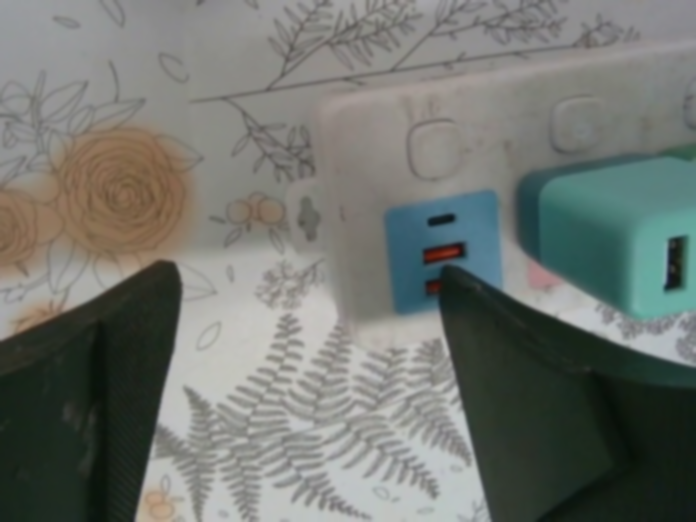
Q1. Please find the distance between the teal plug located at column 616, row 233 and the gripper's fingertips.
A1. 7.8 cm

